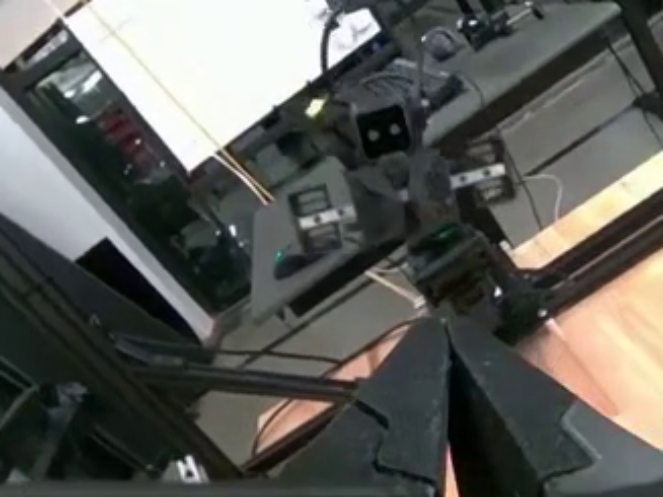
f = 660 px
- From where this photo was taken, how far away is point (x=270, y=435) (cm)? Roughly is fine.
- About 89 centimetres.
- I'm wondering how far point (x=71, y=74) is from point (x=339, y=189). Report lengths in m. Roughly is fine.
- I'd say 3.42 metres.
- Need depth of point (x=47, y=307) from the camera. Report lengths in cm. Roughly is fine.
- Around 69 centimetres.
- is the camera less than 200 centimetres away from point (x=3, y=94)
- no
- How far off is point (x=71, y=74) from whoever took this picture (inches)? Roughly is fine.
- The depth is 140 inches.
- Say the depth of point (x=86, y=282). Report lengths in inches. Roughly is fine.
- Point (x=86, y=282) sits about 134 inches away.
